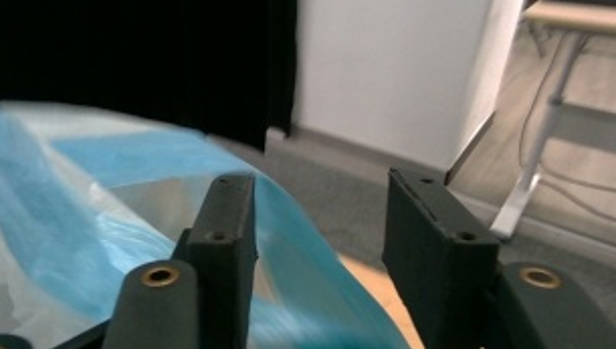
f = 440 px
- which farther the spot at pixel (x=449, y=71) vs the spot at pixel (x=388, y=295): The spot at pixel (x=449, y=71)
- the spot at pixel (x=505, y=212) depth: 160 centimeters
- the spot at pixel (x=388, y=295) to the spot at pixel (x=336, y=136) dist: 158 centimeters
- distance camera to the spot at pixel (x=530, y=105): 259 centimeters
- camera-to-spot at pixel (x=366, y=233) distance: 153 centimeters
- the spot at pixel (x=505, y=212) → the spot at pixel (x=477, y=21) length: 67 centimeters
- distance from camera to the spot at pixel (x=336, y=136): 198 centimeters
